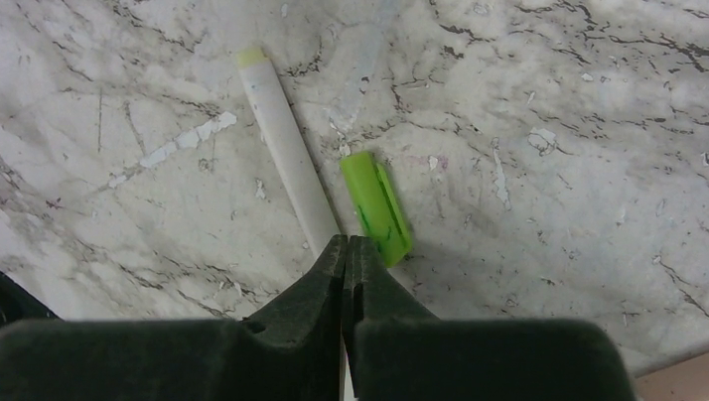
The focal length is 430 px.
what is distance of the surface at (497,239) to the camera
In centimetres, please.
14.2
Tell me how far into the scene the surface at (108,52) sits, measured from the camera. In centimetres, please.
19.5
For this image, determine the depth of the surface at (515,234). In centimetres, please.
13.9
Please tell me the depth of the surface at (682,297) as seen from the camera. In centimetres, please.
12.3
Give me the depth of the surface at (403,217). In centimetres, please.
15.5
